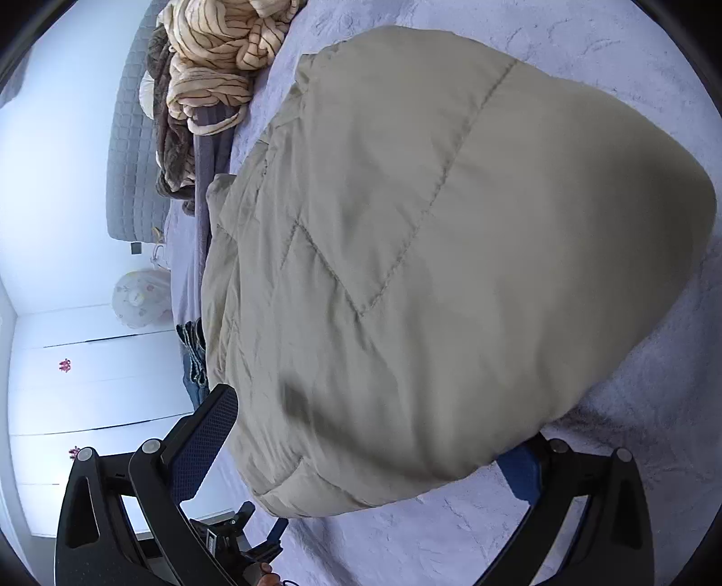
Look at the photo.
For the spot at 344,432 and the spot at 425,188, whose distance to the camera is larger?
My answer is the spot at 344,432.
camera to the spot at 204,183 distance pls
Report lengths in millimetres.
453 mm or so.
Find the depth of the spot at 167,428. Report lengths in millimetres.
Looks like 1546 mm.
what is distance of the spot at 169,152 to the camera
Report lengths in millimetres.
It's roughly 363 mm from the lens.
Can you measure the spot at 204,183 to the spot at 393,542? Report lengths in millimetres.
My estimate is 622 mm.
